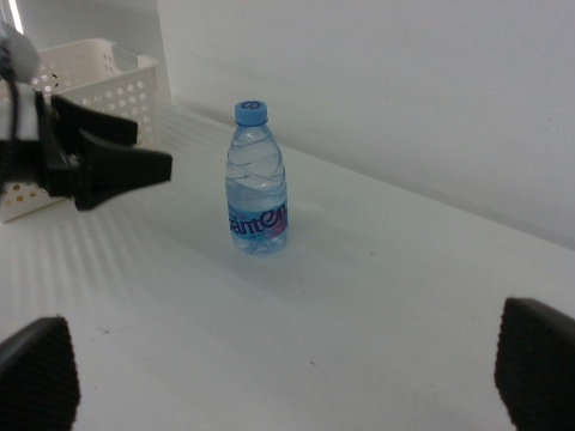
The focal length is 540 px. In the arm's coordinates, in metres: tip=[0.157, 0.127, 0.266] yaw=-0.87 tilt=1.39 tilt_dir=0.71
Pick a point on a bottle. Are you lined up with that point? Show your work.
Bottle: at (256, 180)
Where the gripper would land if lowered straight down: below the picture
Gap right in the picture ≈ -0.019 m
Gap up in the picture ≈ 0.402 m
Picture right, in the arm's axes = (cos(yaw), sin(yaw)) = (cos(-0.87), sin(-0.87)) = (0.645, -0.764)
Picture up, in the arm's axes = (-sin(yaw), cos(yaw)) = (0.764, 0.645)
Move = gap right × picture right + gap up × picture up = -0.019 × (0.645, -0.764) + 0.402 × (0.764, 0.645) = (0.295, 0.274) m
New position = tip + move = (0.157, 0.127) + (0.295, 0.274) = (0.452, 0.401) m
Length of the move = √(0.295² + 0.274²) = 0.403 m
Lined up (within 0.02 m)? 0.403 ≥ 0.02, so no
